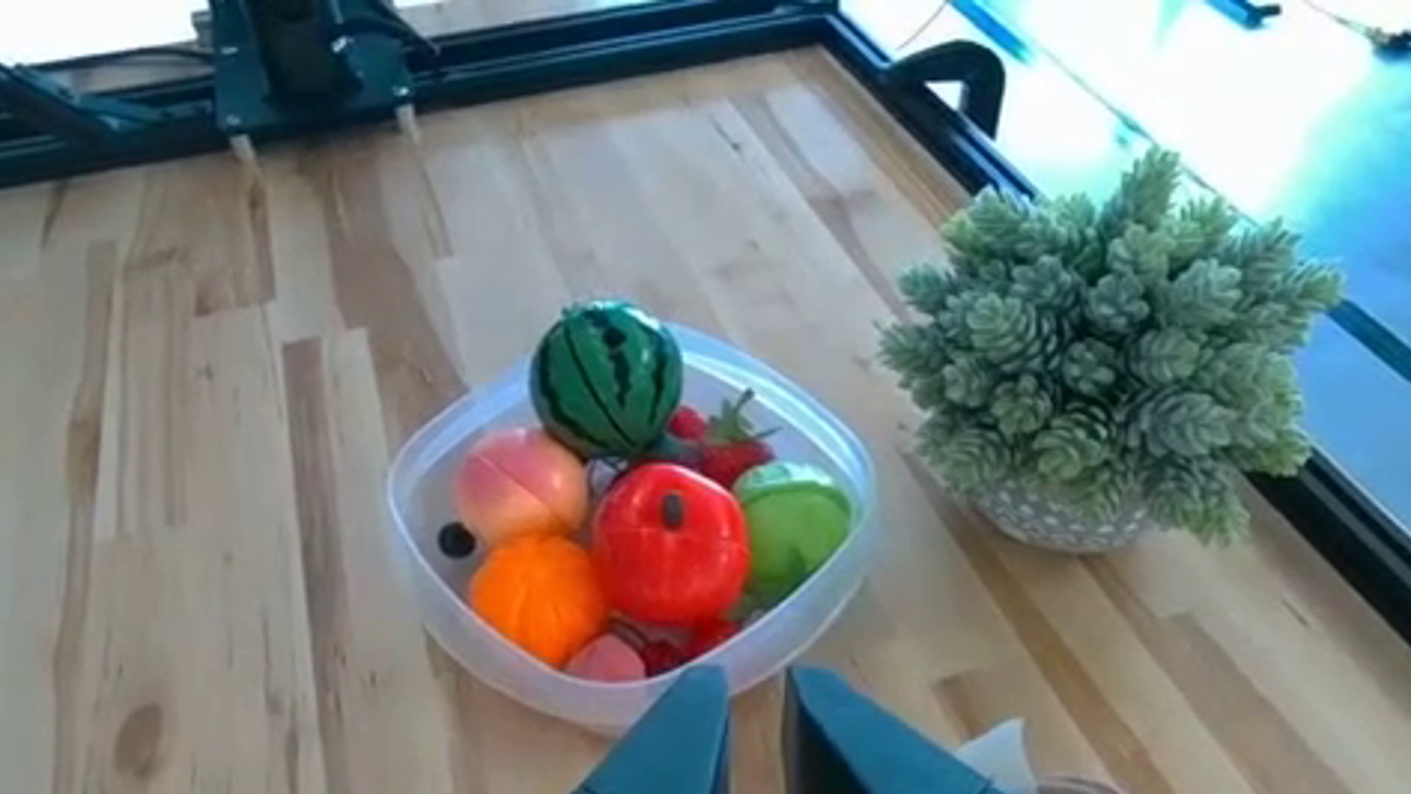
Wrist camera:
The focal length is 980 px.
the red tomato located at (669, 538) width (m): 0.061
the striped watermelon located at (607, 377) → the red tomato located at (669, 538) length (m): 0.076
the red tomato located at (669, 538) camera range (m): 0.368
the striped watermelon located at (607, 377) distance from viewpoint (m): 0.397
the striped watermelon located at (607, 377) est. width (m): 0.065
